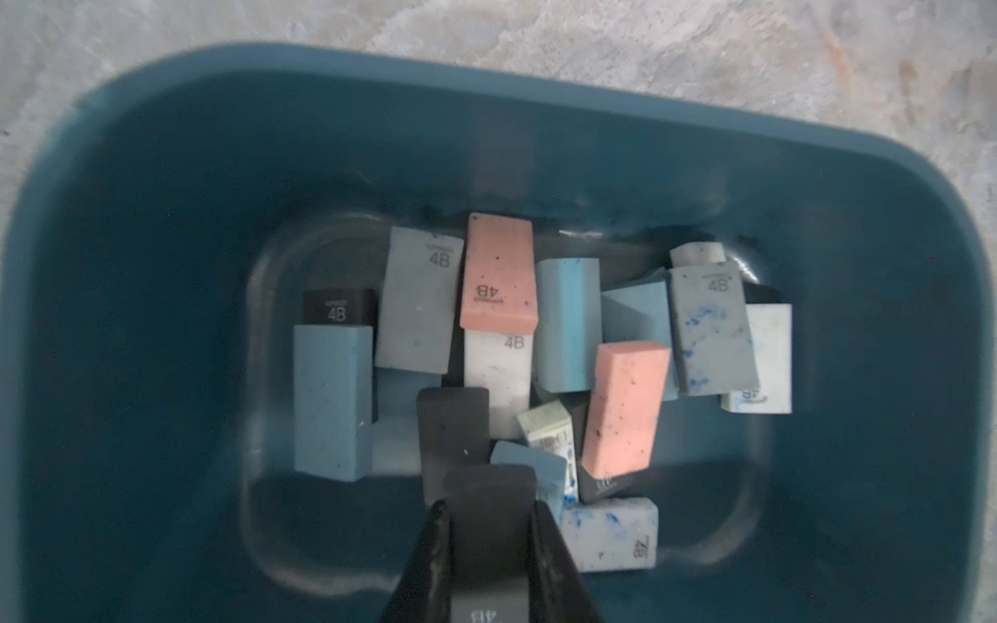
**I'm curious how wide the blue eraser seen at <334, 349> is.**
2.4 cm

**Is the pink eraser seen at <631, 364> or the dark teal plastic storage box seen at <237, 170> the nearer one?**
the dark teal plastic storage box

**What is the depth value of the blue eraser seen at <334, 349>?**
10.7 cm

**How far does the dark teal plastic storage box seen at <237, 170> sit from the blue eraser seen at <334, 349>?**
5.1 cm

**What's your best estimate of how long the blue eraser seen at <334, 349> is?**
4.5 cm

